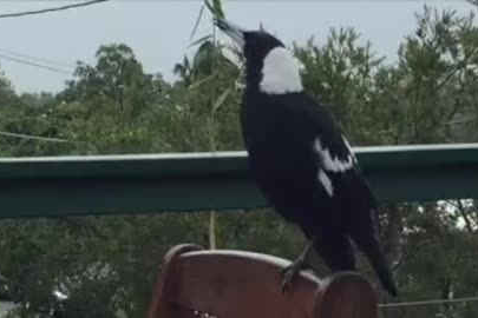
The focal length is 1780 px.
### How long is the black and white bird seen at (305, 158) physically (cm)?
38.0 cm

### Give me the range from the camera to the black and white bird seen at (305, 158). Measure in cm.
210.1 cm

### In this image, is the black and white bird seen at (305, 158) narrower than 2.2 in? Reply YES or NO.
NO

